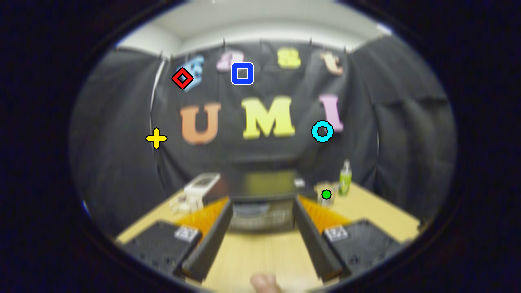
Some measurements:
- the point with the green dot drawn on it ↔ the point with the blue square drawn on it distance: 106 centimeters
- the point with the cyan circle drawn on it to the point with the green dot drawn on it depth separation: 40 centimeters
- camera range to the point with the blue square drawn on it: 86 centimeters
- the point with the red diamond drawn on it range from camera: 81 centimeters
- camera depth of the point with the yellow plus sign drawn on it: 78 centimeters
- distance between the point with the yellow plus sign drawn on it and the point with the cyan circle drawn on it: 125 centimeters
